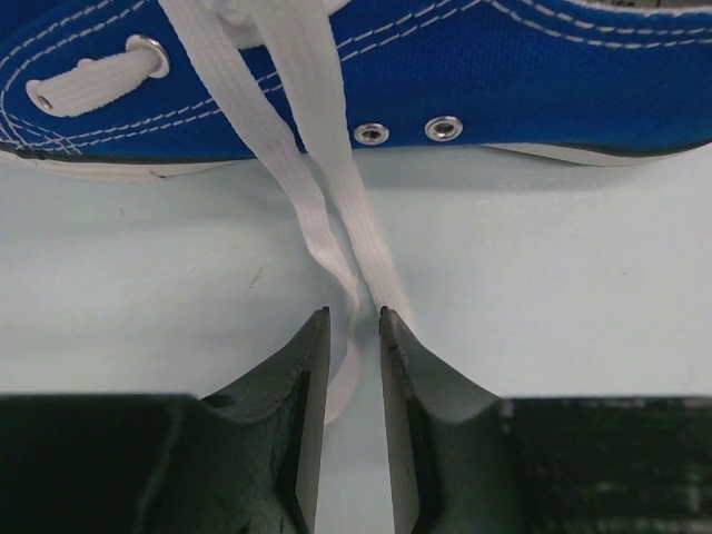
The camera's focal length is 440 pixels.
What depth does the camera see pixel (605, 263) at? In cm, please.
14.4 centimeters.

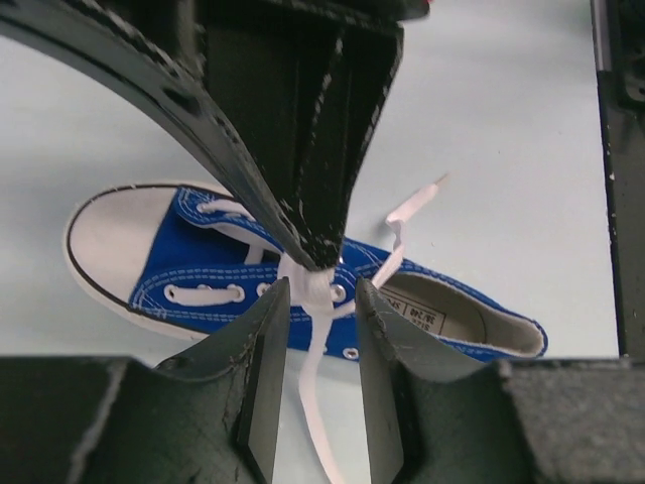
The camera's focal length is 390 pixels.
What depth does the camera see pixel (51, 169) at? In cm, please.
25.7 centimeters.

